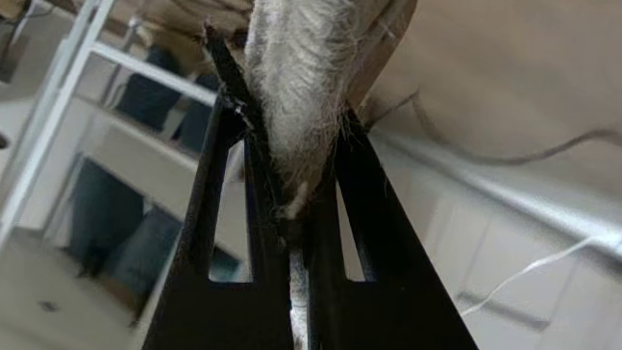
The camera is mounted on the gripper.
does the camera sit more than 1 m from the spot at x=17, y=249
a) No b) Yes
b) Yes
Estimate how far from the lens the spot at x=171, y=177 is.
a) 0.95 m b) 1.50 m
b) 1.50 m
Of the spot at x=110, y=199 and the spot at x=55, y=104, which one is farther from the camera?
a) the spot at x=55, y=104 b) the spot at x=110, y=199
b) the spot at x=110, y=199
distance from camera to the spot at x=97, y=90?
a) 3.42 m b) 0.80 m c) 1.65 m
c) 1.65 m
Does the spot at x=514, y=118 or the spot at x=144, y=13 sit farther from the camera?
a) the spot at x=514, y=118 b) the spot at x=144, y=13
b) the spot at x=144, y=13
